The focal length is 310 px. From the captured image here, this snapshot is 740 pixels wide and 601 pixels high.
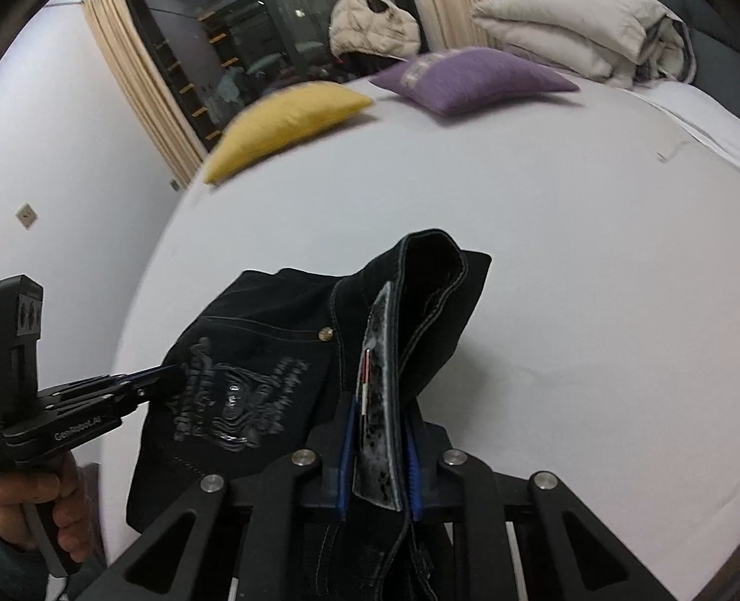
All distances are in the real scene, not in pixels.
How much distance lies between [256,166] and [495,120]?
582 mm

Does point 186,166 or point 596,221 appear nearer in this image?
point 596,221

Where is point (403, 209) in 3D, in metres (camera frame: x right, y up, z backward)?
(0.047, 0.132, -0.432)

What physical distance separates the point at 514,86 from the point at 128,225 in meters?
1.83

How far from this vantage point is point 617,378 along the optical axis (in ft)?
0.67

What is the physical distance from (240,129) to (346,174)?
13.71 inches

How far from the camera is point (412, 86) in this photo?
2.213 feet

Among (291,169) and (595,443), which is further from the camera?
(291,169)

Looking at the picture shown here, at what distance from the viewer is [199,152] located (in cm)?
184.4

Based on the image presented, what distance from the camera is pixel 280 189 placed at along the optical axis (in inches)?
22.30

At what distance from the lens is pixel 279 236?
452 mm

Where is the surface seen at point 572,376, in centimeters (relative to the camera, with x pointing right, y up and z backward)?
(17.7, -6.4, -22.1)

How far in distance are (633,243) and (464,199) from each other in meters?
0.25

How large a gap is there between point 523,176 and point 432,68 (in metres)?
0.47

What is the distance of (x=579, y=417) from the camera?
0.650 ft

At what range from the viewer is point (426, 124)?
2.031 ft

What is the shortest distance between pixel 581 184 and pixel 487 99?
0.38m

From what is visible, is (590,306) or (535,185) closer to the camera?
(590,306)

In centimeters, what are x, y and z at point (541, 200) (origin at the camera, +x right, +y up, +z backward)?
(23.8, 14.3, -36.7)

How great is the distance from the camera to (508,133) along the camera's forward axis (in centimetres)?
51.0

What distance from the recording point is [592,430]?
7.36 inches

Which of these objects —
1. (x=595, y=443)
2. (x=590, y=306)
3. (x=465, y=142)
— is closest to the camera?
(x=595, y=443)

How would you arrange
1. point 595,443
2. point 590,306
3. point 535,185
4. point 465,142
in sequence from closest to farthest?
point 595,443
point 590,306
point 535,185
point 465,142
